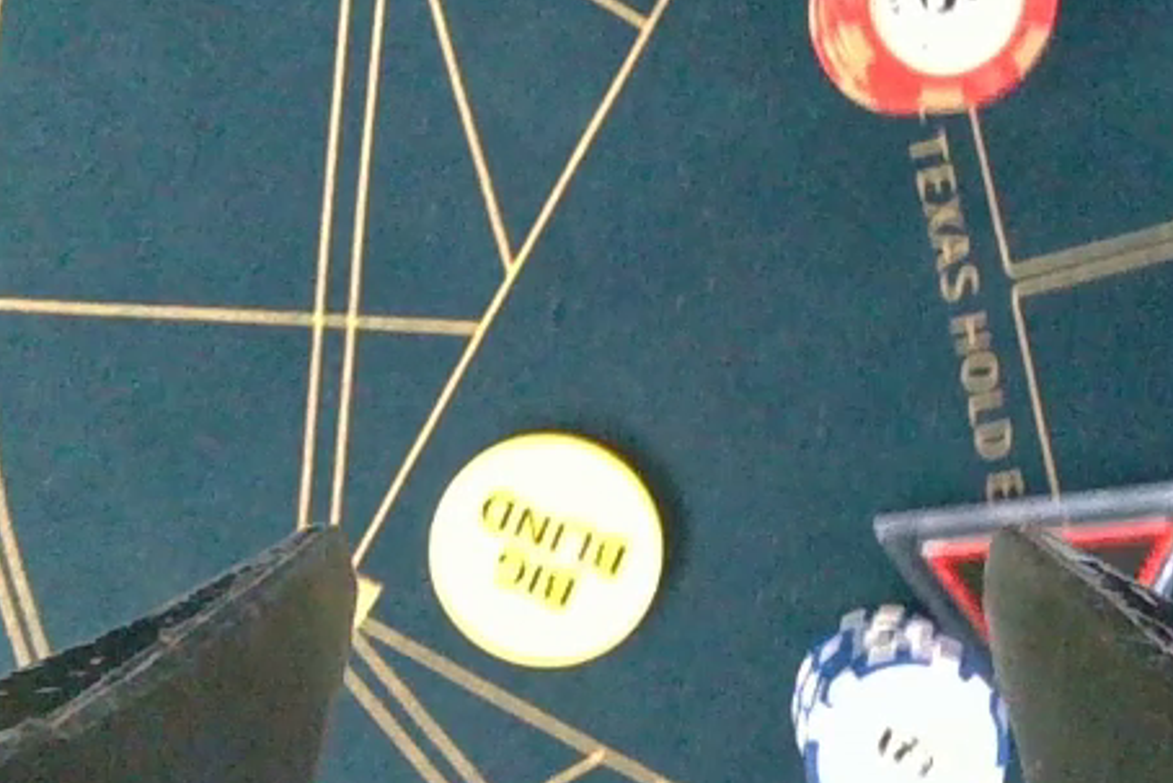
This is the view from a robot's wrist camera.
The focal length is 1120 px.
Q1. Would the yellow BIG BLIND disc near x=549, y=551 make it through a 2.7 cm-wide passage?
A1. no

